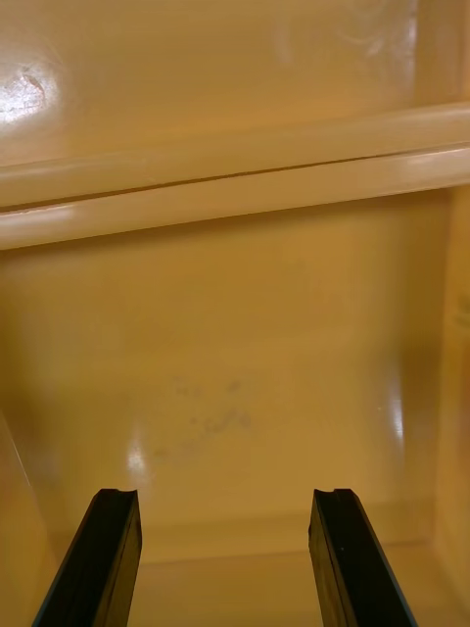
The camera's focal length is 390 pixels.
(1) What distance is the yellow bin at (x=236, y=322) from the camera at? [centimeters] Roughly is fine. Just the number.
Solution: 24
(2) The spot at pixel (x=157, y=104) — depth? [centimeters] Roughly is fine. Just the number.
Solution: 20
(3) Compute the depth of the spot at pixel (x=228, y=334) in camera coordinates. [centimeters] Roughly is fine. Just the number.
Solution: 25
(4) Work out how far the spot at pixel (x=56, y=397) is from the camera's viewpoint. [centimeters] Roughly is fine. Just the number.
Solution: 26
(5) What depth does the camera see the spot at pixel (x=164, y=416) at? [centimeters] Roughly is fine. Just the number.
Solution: 27
